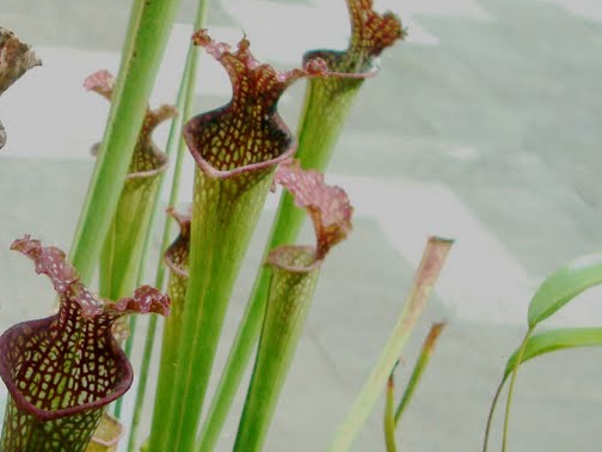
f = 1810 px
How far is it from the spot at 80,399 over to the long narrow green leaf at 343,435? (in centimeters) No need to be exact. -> 25
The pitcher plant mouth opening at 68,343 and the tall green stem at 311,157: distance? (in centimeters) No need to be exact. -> 20
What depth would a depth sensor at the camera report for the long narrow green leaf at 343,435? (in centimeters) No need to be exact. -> 76
